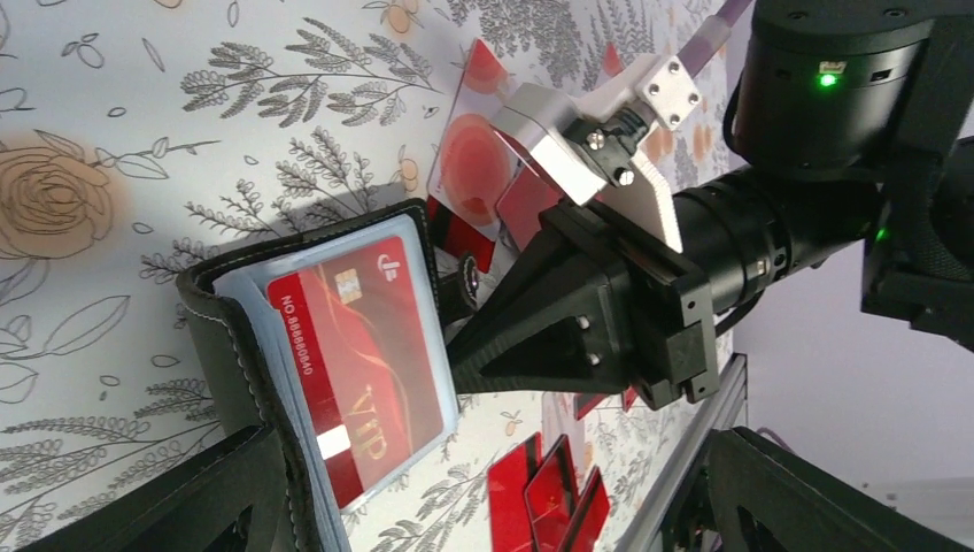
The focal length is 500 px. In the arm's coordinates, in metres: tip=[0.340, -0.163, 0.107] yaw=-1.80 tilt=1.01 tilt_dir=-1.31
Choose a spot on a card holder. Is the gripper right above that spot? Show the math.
Card holder: at (234, 378)
Going straight down, the gripper lands at: (240, 383)
Offset right in the image ≈ -0.016 m
Offset up in the image ≈ 0.009 m
Image right, in the arm's axes = (cos(yaw), sin(yaw)) = (cos(-1.80), sin(-1.80)) = (-0.227, -0.974)
Image up, in the arm's axes = (-sin(yaw), cos(yaw)) = (0.974, -0.227)
Move = offset right × image right + offset up × image up = -0.016 × (-0.227, -0.974) + 0.009 × (0.974, -0.227) = (0.012, 0.014) m
Goal = tip + move = (0.340, -0.163) + (0.012, 0.014) = (0.352, -0.149) m
Length of the move = √(0.012² + 0.014²) = 0.018 m
Lined up (within 0.02 m)? 0.018 < 0.02, so yes
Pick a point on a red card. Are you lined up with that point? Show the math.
Red card: at (342, 301)
Going straight down, the gripper lands at: (240, 383)
Offset right in the image ≈ 0.026 m
Offset up in the image ≈ 0.025 m
Image right, in the arm's axes = (cos(yaw), sin(yaw)) = (cos(-1.80), sin(-1.80)) = (-0.227, -0.974)
Image up, in the arm's axes = (-sin(yaw), cos(yaw)) = (0.974, -0.227)
Move = offset right × image right + offset up × image up = 0.026 × (-0.227, -0.974) + 0.025 × (0.974, -0.227) = (0.018, -0.031) m
Goal = tip + move = (0.340, -0.163) + (0.018, -0.031) = (0.358, -0.194) m
Length of the move = √(0.018² + (-0.031)²) = 0.036 m
Lined up (within 0.02 m)? 0.036 ≥ 0.02, so no
